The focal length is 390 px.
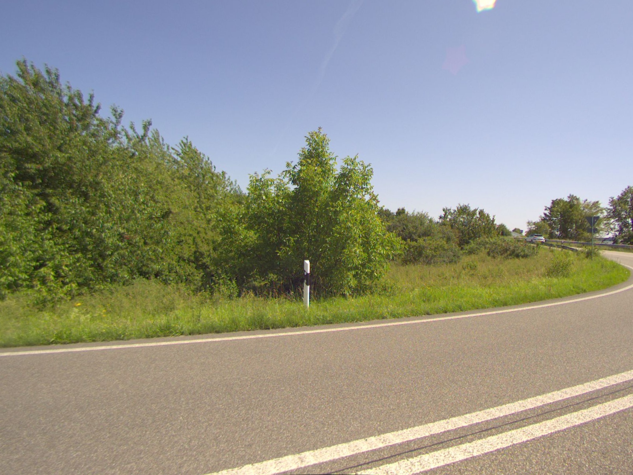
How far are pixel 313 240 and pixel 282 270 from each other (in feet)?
4.41

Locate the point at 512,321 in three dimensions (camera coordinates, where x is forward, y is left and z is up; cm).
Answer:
(734, -376, -154)

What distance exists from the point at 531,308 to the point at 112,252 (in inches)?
474

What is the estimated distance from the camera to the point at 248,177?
11521 mm

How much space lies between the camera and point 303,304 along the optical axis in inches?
313

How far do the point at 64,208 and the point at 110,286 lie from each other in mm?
3595

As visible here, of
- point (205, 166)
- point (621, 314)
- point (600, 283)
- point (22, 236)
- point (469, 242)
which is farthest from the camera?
point (469, 242)

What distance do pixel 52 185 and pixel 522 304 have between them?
15718 mm

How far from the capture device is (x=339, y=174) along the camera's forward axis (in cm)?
1085

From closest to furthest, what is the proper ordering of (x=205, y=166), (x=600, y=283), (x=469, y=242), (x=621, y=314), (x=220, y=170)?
(x=621, y=314)
(x=600, y=283)
(x=205, y=166)
(x=220, y=170)
(x=469, y=242)

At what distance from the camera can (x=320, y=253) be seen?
1179 centimetres

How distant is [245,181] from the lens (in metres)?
13.1

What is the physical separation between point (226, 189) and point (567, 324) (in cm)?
2615

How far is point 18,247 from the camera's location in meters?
11.1

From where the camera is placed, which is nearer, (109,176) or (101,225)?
(101,225)

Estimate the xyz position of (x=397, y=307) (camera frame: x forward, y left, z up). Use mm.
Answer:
(8311, -1739, -1446)

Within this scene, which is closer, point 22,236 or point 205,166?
point 22,236

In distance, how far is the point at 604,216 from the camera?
170 ft

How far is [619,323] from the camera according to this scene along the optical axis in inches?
277

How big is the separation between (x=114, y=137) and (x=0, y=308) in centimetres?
1169

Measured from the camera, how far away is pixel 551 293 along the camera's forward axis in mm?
11037

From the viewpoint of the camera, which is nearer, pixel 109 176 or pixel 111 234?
pixel 111 234

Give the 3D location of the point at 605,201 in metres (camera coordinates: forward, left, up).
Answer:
(52.10, -39.75, 4.77)
